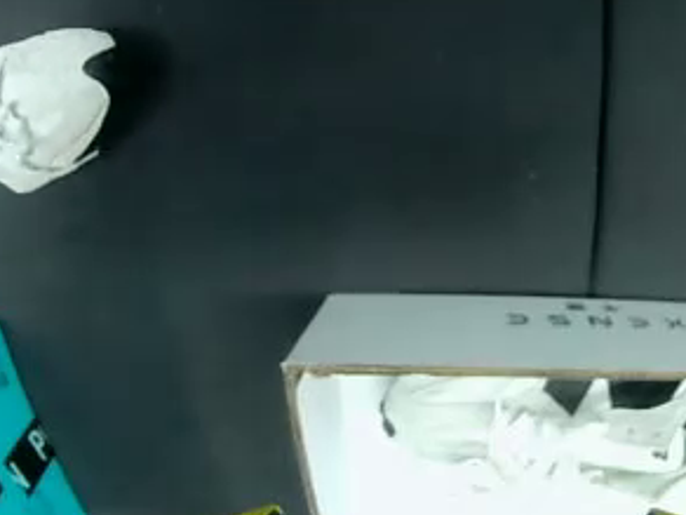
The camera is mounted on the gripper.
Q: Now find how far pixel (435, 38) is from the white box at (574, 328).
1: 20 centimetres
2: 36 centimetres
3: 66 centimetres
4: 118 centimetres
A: 1
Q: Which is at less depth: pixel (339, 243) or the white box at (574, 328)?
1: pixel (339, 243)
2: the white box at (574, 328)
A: 2
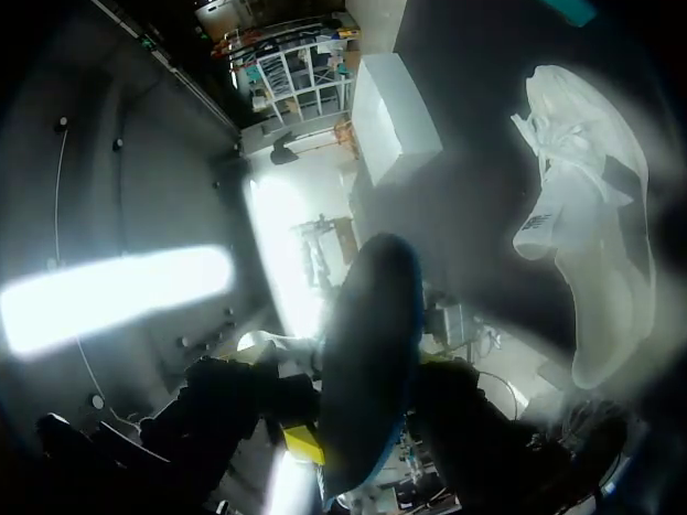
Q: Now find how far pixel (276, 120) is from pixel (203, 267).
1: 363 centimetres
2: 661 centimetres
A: 1
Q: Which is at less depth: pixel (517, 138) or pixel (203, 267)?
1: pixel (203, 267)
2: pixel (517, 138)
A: 2
